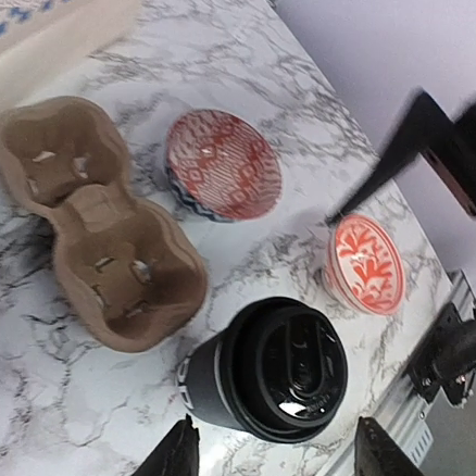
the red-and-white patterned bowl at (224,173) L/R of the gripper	Left
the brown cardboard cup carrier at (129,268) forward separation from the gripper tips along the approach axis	18.7 cm
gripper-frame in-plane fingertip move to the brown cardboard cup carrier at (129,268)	Left by 11.8 cm, down by 4.7 cm
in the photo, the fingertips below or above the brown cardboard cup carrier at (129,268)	Below
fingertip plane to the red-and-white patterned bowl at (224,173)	30.4 cm
